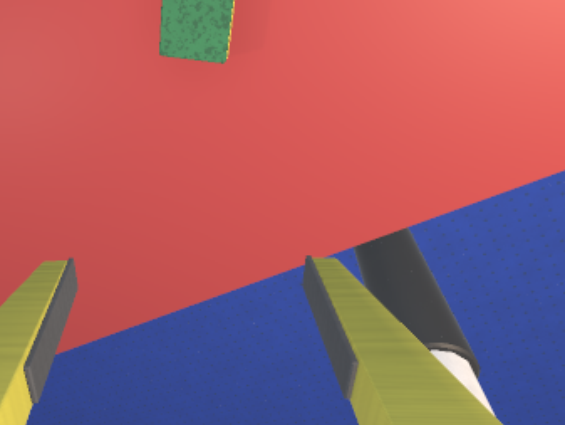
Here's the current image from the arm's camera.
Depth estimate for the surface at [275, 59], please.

35.0 cm

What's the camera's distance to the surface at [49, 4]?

30.9 cm

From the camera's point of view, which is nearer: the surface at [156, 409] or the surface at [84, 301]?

The surface at [84, 301]

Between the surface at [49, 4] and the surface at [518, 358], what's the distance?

160.4 cm

